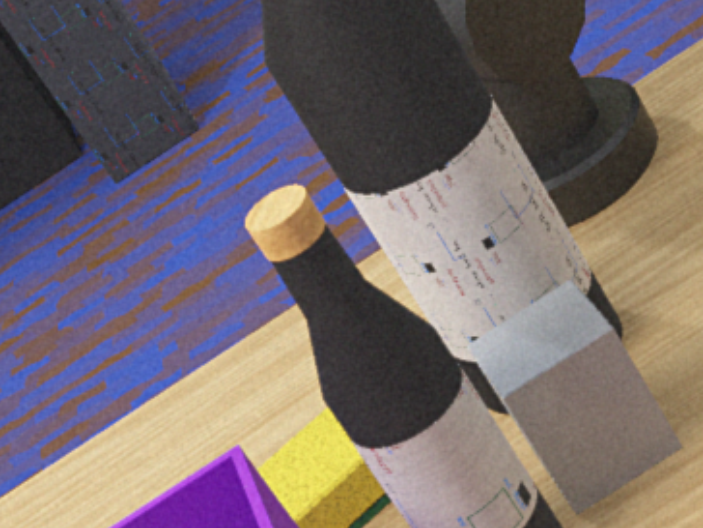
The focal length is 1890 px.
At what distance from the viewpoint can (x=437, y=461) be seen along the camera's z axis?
2.763 feet

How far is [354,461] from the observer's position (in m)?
0.995

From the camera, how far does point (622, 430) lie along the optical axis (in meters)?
0.910

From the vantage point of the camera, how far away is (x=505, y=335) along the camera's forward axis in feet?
3.036

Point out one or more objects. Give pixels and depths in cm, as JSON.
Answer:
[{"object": "box", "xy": [576, 395], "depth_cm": 89.6}, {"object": "bottle", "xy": [406, 124], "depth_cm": 91.4}]

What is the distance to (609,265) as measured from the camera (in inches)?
42.47

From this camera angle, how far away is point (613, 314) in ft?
3.340
